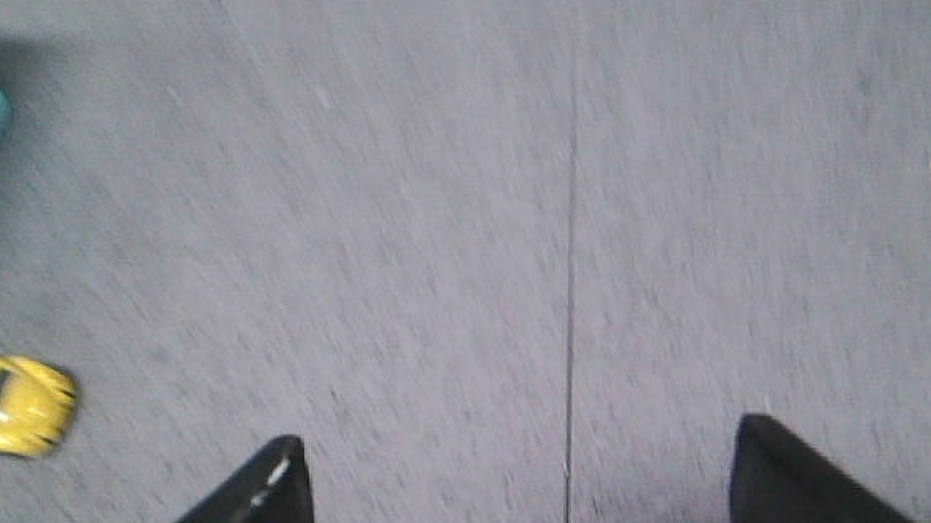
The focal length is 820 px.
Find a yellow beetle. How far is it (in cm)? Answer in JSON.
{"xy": [29, 398], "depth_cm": 39.5}
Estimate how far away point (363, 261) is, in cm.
45.0
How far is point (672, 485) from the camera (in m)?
0.379
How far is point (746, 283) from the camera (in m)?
0.426
